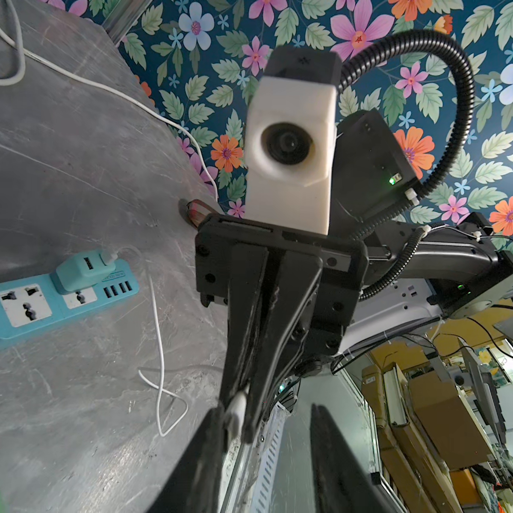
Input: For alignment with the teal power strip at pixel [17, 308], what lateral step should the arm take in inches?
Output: left by 9.2 inches
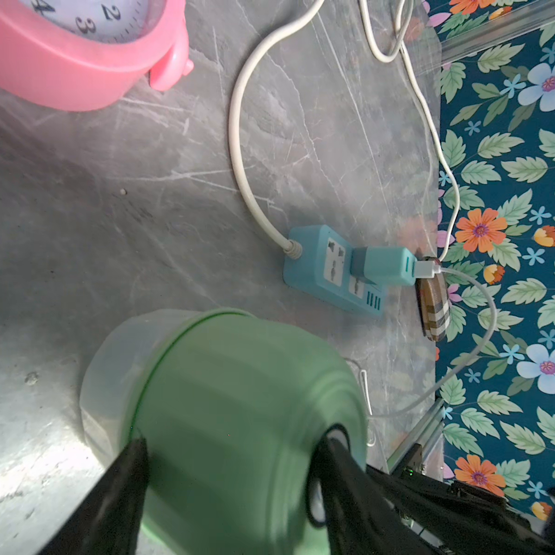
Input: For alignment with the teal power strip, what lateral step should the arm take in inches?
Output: right by 2.6 inches
